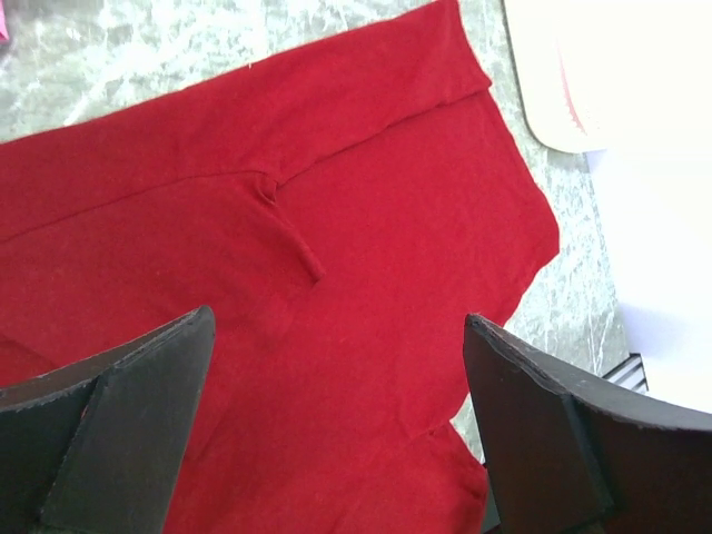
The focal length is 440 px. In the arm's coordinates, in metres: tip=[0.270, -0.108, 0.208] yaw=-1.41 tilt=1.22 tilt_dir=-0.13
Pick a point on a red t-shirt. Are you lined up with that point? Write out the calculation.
Red t-shirt: at (154, 210)
Spot straight below the gripper: (176, 346)
Gap right in the image ≈ -0.026 m
Gap up in the image ≈ 0.091 m
Image right, in the arm's axes = (cos(yaw), sin(yaw)) = (cos(-1.41), sin(-1.41)) = (0.160, -0.987)
Image up, in the arm's axes = (-sin(yaw), cos(yaw)) = (0.987, 0.160)
Move = gap right × image right + gap up × image up = -0.026 × (0.160, -0.987) + 0.091 × (0.987, 0.160) = (0.086, 0.040) m
Goal = tip + move = (0.270, -0.108) + (0.086, 0.040) = (0.356, -0.068) m
Distance to move = √(0.086² + 0.040²) = 0.095 m
Lined up (within 0.02 m)? 0.095 ≥ 0.02, so no
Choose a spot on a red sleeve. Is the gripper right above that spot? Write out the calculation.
Red sleeve: at (275, 116)
Spot straight below the gripper: (176, 346)
Gap right in the image ≈ 0.059 m
Gap up in the image ≈ 0.197 m
Image right, in the arm's axes = (cos(yaw), sin(yaw)) = (cos(-1.41), sin(-1.41)) = (0.160, -0.987)
Image up, in the arm's axes = (-sin(yaw), cos(yaw)) = (0.987, 0.160)
Move = gap right × image right + gap up × image up = 0.059 × (0.160, -0.987) + 0.197 × (0.987, 0.160) = (0.204, -0.027) m
Goal = tip + move = (0.270, -0.108) + (0.204, -0.027) = (0.474, -0.135) m
Distance to move = √(0.204² + (-0.027)²) = 0.206 m
Lined up (within 0.02 m)? 0.206 ≥ 0.02, so no
